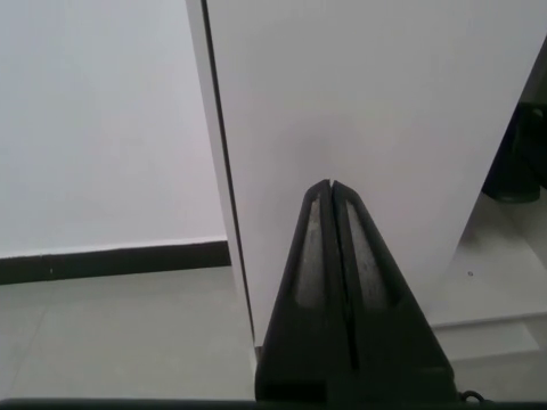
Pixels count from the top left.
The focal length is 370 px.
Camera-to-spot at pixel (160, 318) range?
64.4 cm.
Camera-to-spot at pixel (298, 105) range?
24.3 cm.
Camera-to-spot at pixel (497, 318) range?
47.8 cm.
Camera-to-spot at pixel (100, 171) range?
57.3 cm.
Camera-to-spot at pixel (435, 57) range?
23.1 cm.
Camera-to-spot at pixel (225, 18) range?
20.5 cm.
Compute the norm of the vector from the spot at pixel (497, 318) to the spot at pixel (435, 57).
40.1 cm.
